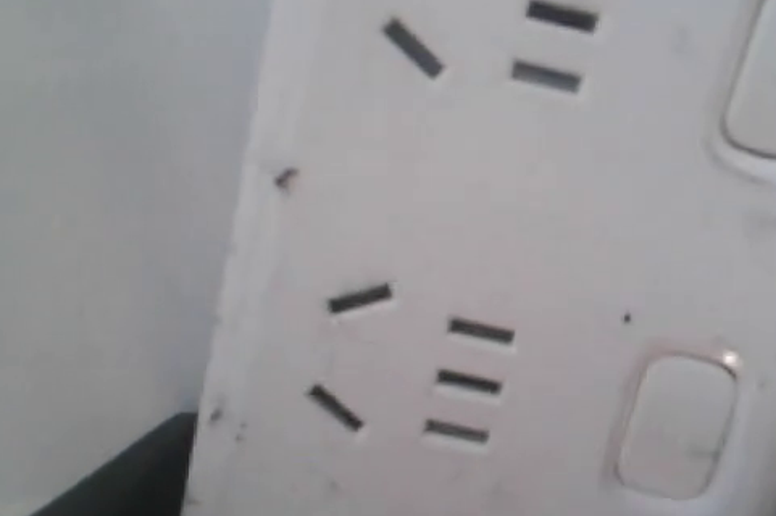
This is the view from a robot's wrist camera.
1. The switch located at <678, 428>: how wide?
1.0 cm.
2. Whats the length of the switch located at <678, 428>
1.5 cm.
